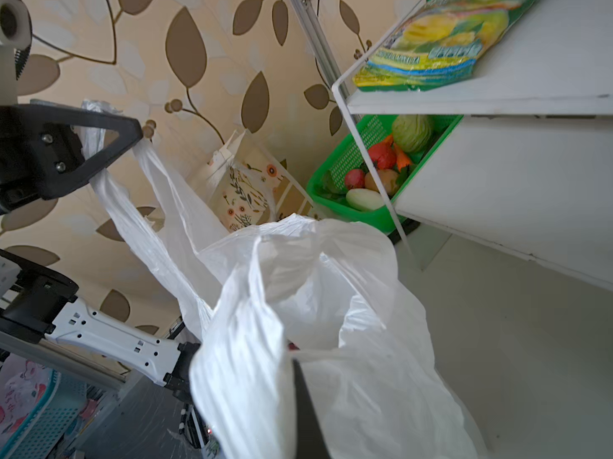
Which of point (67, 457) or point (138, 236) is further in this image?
point (67, 457)

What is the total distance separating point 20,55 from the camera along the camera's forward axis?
0.710 feet

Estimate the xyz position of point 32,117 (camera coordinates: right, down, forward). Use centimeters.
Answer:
(-20.2, -7.7, 18.7)

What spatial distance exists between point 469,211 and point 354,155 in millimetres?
444

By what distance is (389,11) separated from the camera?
622 millimetres

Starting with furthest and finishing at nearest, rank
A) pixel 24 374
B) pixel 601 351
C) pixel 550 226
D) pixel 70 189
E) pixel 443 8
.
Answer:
pixel 24 374, pixel 601 351, pixel 550 226, pixel 443 8, pixel 70 189

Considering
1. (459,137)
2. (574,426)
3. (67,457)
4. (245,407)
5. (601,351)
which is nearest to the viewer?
(245,407)

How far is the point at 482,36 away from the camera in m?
0.229

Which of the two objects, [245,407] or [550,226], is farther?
[550,226]

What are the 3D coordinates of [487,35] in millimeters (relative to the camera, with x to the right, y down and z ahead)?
(142, -144, 229)

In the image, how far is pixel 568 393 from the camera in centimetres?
35.7

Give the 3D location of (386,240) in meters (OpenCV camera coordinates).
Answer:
(0.048, 0.006, 0.178)

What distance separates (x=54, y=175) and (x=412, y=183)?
43.3 cm

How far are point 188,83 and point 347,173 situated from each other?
445 millimetres

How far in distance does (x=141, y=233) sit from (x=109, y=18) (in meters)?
0.570

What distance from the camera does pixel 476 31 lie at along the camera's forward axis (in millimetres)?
239

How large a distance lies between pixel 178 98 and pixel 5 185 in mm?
540

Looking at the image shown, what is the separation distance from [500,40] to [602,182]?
18.8cm

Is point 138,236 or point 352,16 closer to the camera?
point 138,236

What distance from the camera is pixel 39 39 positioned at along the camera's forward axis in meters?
0.475

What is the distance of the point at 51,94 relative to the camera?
0.507 m

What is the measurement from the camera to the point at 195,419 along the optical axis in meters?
0.551

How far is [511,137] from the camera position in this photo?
0.405 m
